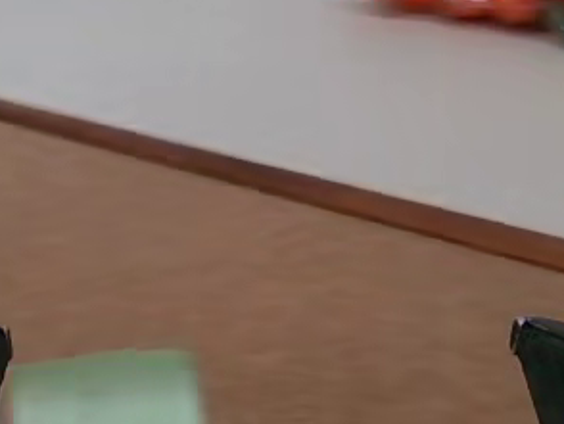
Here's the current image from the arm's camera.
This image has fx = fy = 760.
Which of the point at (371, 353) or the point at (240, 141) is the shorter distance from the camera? The point at (371, 353).
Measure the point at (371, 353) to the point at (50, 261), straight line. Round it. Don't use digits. Twelve centimetres.
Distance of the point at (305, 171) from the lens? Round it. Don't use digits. Thirty-four centimetres.
